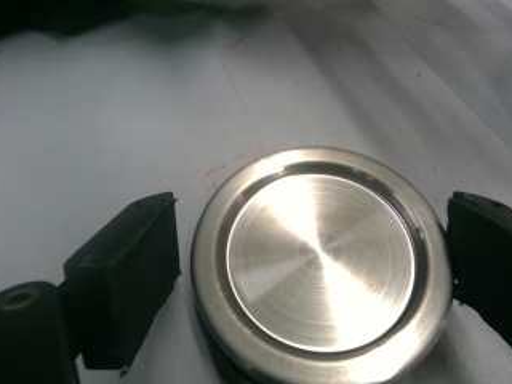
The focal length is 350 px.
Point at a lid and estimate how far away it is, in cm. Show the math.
Location: (320, 272)
Edge pixels: (192, 265), (447, 265)
Apparent size = 447 - 192 = 255 px
Actual size ~ 6.0 cm
Depth = focal length * actual size / apparent size = 350 * 6.0 / 255 = 8.2 cm
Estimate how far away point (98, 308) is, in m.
0.060
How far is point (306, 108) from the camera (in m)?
0.152
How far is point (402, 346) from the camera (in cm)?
7.2
